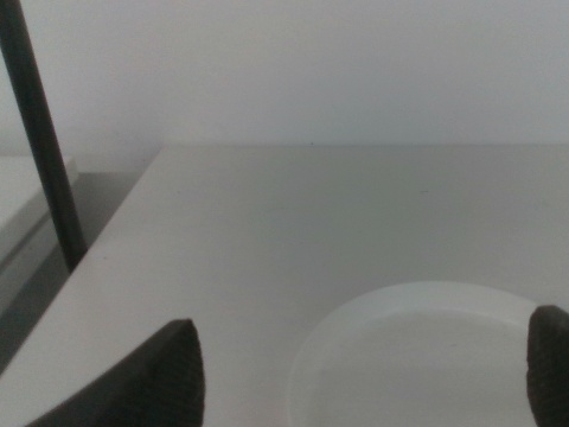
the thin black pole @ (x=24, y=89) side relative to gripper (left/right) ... left
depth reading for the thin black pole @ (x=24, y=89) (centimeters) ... 37
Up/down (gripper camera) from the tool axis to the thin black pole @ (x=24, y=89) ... up
